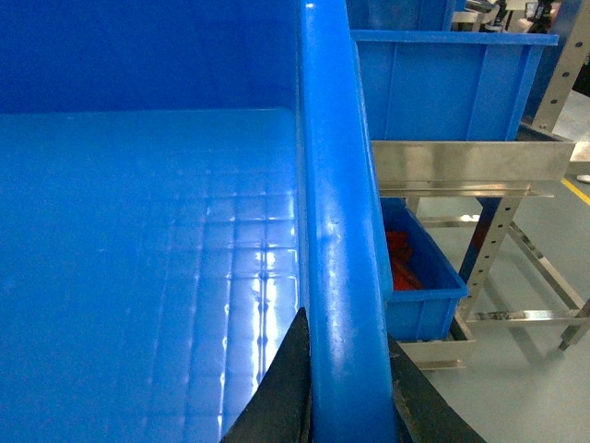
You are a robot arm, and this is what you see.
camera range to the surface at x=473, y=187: 66.5 centimeters
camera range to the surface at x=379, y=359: 7.3 centimeters
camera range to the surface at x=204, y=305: 23.7 centimeters
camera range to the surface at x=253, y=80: 27.8 centimeters
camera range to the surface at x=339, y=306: 8.0 centimeters
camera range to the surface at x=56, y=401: 21.6 centimeters
